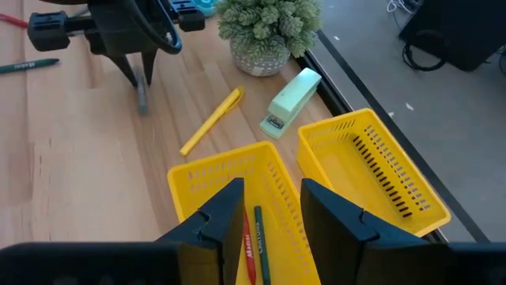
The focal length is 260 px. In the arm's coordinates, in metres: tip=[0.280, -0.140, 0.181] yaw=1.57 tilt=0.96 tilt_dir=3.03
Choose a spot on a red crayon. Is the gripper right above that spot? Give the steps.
Red crayon: at (248, 248)
Going straight down, the gripper lands at: (235, 262)
Gap right in the image ≈ 0.012 m
Gap up in the image ≈ 0.012 m
Image right, in the arm's axes = (cos(yaw), sin(yaw)) = (cos(1.57), sin(1.57)) = (0.001, 1.000)
Image up, in the arm's axes = (-sin(yaw), cos(yaw)) = (-1.000, 0.001)
Move = gap right · image right + gap up · image up = 0.012 · (0.001, 1.000) + 0.012 · (-1.000, 0.001) = (-0.012, 0.012) m
Goal = tip + move = (0.280, -0.140) + (-0.012, 0.012) = (0.268, -0.128) m
Length of the move = √((-0.012)² + 0.012²) = 0.017 m
Lined up (within 0.02 m)? 0.017 < 0.02, so yes
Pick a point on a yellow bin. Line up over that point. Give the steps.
Yellow bin: at (352, 157)
Going straight down, the gripper lands at: (235, 262)
Gap right in the image ≈ 0.154 m
Gap up in the image ≈ 0.135 m
Image right, in the arm's axes = (cos(yaw), sin(yaw)) = (cos(1.57), sin(1.57)) = (0.001, 1.000)
Image up, in the arm's axes = (-sin(yaw), cos(yaw)) = (-1.000, 0.001)
Move = gap right · image right + gap up · image up = 0.154 · (0.001, 1.000) + 0.135 · (-1.000, 0.001) = (-0.135, 0.154) m
Goal = tip + move = (0.280, -0.140) + (-0.135, 0.154) = (0.145, 0.014) m
Length of the move = √((-0.135)² + 0.154²) = 0.205 m
Lined up before moving (within 0.02 m)? 0.205 ≥ 0.02, so no
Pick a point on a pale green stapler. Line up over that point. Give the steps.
Pale green stapler: at (290, 100)
Going straight down, the gripper lands at: (235, 262)
Gap right in the image ≈ 0.057 m
Gap up in the image ≈ 0.179 m
Image right, in the arm's axes = (cos(yaw), sin(yaw)) = (cos(1.57), sin(1.57)) = (0.001, 1.000)
Image up, in the arm's axes = (-sin(yaw), cos(yaw)) = (-1.000, 0.001)
Move = gap right · image right + gap up · image up = 0.057 · (0.001, 1.000) + 0.179 · (-1.000, 0.001) = (-0.179, 0.057) m
Goal = tip + move = (0.280, -0.140) + (-0.179, 0.057) = (0.101, -0.083) m
Length of the move = √((-0.179)² + 0.057²) = 0.188 m
Lined up before moving (within 0.02 m)? 0.188 ≥ 0.02, so no
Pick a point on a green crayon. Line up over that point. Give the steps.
Green crayon: at (39, 63)
Going straight down, the gripper lands at: (235, 262)
Gap right in the image ≈ -0.277 m
Gap up in the image ≈ 0.238 m
Image right, in the arm's axes = (cos(yaw), sin(yaw)) = (cos(1.57), sin(1.57)) = (0.001, 1.000)
Image up, in the arm's axes = (-sin(yaw), cos(yaw)) = (-1.000, 0.001)
Move = gap right · image right + gap up · image up = -0.277 · (0.001, 1.000) + 0.238 · (-1.000, 0.001) = (-0.238, -0.277) m
Goal = tip + move = (0.280, -0.140) + (-0.238, -0.277) = (0.042, -0.417) m
Length of the move = √((-0.238)² + (-0.277)²) = 0.365 m
Lined up before moving (within 0.02 m)? 0.365 ≥ 0.02, so no
